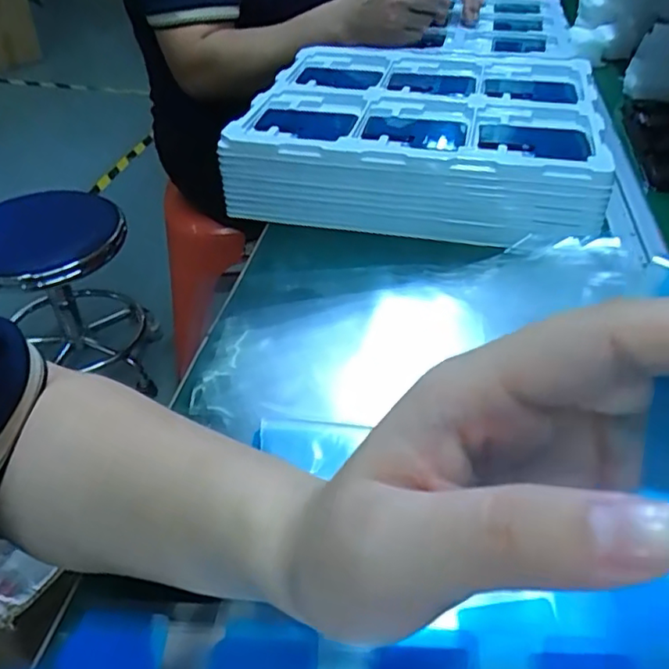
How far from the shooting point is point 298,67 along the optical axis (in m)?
0.680

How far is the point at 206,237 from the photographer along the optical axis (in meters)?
1.081

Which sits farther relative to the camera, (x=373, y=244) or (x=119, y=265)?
(x=119, y=265)

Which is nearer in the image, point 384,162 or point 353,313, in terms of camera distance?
point 353,313

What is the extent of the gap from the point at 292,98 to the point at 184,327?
79.1 cm

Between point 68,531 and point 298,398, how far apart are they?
0.150 m

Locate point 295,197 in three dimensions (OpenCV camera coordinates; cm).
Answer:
(-3.3, -11.8, 52.4)

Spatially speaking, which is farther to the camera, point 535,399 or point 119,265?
point 119,265

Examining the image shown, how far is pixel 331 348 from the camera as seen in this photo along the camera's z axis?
0.410m

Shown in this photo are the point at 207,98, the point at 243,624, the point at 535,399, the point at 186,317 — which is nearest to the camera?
the point at 535,399

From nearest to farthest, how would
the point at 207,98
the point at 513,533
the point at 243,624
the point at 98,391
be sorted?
the point at 513,533 → the point at 243,624 → the point at 98,391 → the point at 207,98

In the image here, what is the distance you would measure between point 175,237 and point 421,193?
2.344ft

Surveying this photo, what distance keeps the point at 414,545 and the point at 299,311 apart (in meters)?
0.334

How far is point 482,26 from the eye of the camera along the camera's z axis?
2.684 ft

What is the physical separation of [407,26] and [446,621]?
0.709 meters

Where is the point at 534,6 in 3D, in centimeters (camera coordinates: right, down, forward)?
(29.8, -48.8, 90.6)

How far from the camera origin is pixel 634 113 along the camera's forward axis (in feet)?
2.368

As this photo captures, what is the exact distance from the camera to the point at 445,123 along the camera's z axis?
0.567 meters

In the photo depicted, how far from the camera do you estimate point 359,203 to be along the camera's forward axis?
0.513 meters

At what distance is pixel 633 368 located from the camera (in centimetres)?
12.9

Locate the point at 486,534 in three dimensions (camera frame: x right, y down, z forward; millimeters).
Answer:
(28, 37, 114)

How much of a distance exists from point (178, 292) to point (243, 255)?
0.726ft

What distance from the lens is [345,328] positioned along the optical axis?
428 mm
